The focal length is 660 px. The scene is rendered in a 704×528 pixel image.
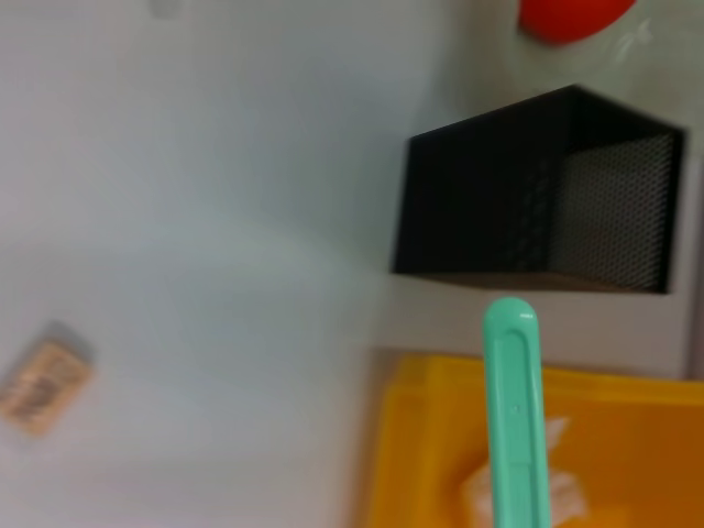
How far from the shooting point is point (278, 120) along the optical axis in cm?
30.5

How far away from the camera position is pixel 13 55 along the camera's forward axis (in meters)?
0.26

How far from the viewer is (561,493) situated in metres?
0.37

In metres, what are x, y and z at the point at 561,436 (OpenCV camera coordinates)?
(0.115, 0.098, 0.383)

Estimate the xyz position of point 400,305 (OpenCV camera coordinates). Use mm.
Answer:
(21, 20, 336)

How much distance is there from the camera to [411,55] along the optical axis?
13.36 inches

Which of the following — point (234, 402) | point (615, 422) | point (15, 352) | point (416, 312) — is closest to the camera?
point (15, 352)

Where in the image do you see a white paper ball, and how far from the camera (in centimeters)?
(476, 491), 34.8 centimeters

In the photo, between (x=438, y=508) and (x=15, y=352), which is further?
(x=438, y=508)

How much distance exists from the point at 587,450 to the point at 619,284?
156mm

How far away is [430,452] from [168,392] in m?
0.11

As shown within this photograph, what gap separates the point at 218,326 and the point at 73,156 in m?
0.09

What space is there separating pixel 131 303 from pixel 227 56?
0.11 m

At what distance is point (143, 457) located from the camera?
27.8cm

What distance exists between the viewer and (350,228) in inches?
12.69

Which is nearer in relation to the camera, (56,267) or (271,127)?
(56,267)

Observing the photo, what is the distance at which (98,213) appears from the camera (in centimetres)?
26.9

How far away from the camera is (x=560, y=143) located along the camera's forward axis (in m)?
0.26
